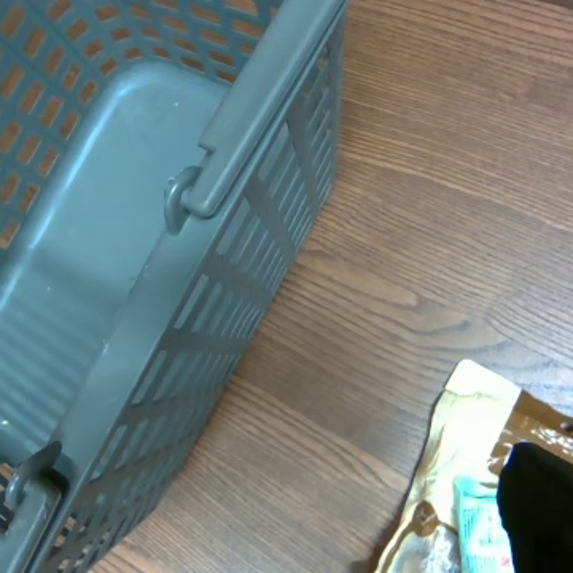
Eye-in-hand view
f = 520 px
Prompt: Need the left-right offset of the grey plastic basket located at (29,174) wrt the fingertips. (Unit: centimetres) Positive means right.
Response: -17.2

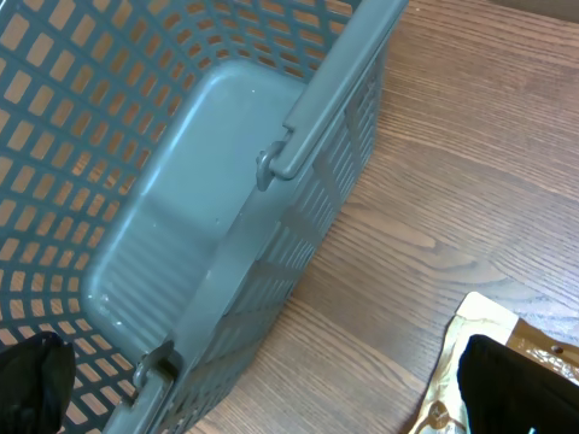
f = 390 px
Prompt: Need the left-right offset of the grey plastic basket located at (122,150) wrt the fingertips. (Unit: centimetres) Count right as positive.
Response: -15.0

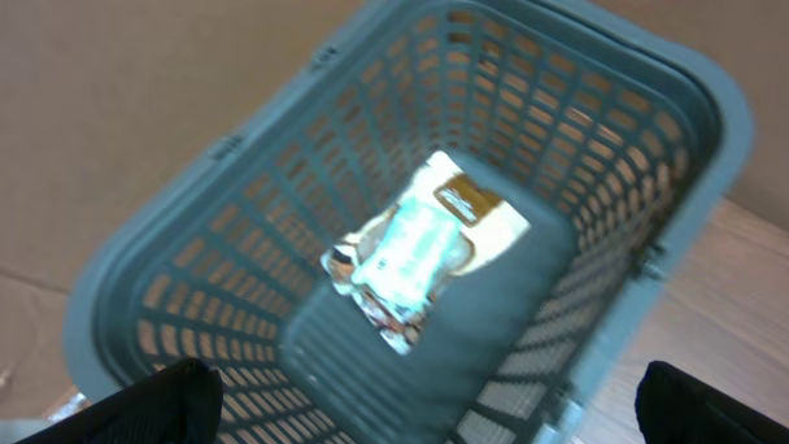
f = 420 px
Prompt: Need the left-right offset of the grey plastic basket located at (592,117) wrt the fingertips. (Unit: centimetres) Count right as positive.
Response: 16.3

